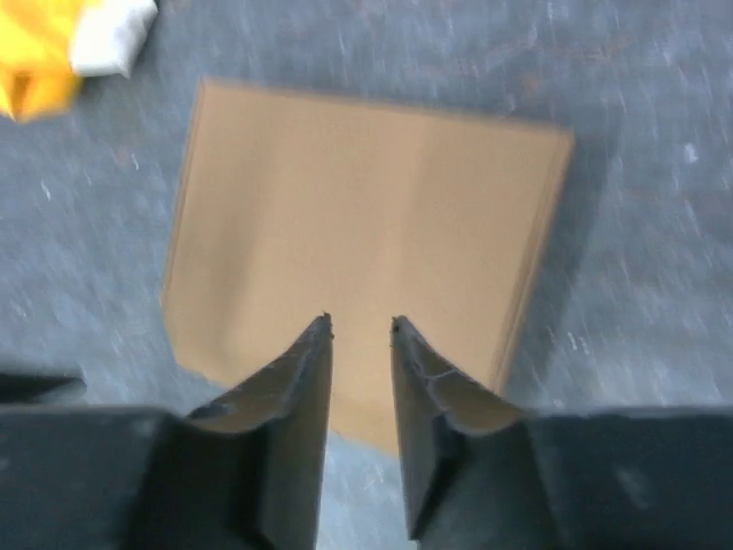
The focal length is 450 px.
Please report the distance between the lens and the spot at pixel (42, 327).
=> Maybe 51.1cm.
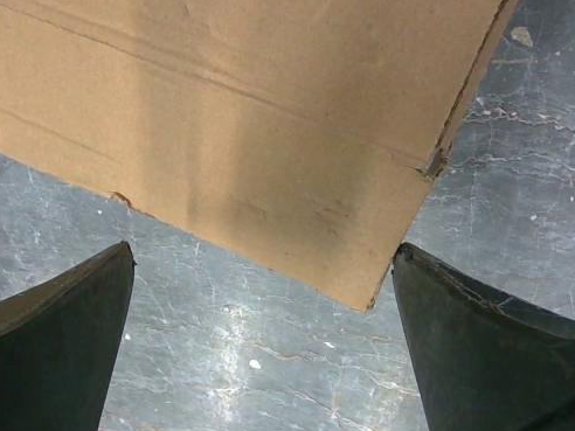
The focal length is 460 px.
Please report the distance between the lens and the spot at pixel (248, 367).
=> Maybe 29.2cm.
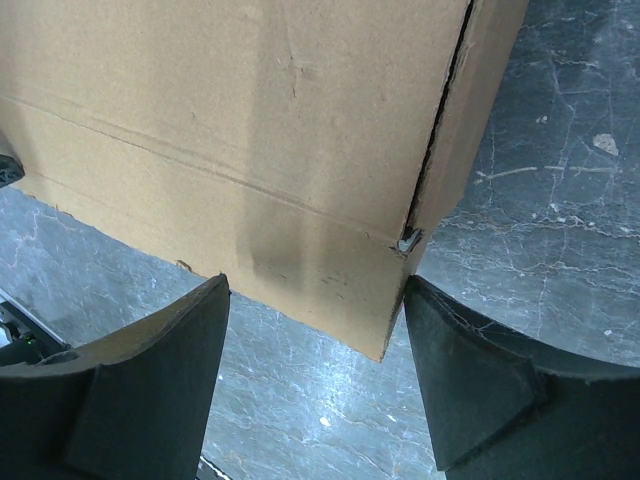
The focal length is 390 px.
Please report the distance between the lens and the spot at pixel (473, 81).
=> Maybe 10.1cm.
